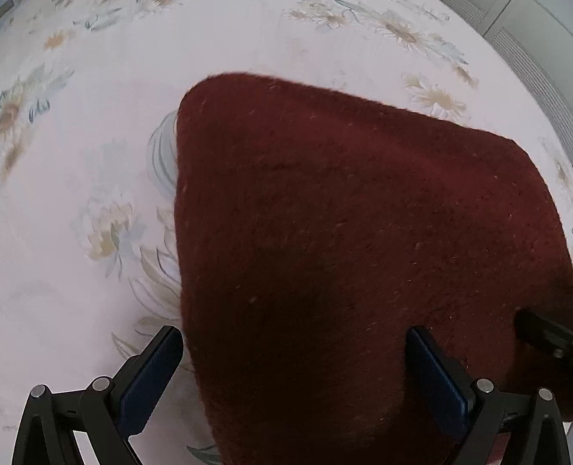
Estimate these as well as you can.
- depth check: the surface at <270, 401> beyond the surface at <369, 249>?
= No
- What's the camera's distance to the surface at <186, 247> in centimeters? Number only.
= 11.3
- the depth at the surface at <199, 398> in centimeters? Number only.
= 11.0
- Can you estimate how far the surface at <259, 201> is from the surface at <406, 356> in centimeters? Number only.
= 9.6
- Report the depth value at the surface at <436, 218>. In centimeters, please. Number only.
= 11.9
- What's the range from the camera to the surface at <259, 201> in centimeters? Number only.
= 11.3
